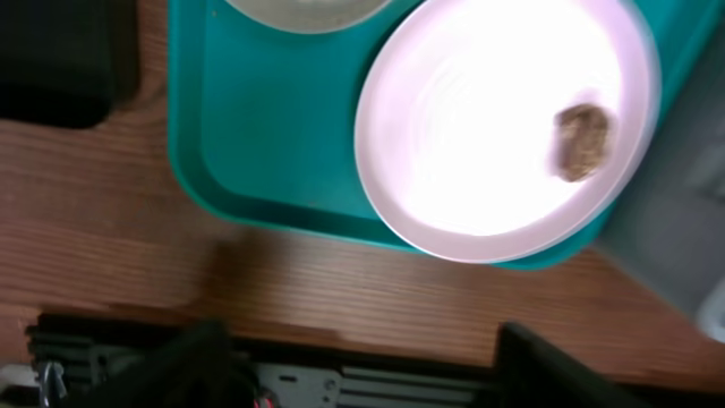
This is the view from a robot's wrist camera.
Based on the photo, the length of the small brown food scrap is estimated at 1.9 inches.
The range from the camera to the small brown food scrap is 9.4 inches.
The teal tray sits 9.1 inches from the camera.
